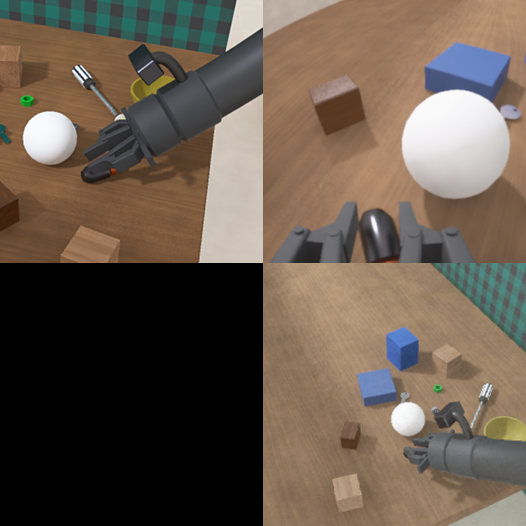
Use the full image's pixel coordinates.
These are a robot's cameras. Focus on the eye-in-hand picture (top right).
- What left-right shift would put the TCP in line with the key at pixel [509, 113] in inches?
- 4 inches to the right
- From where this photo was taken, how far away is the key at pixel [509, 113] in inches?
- 8 inches
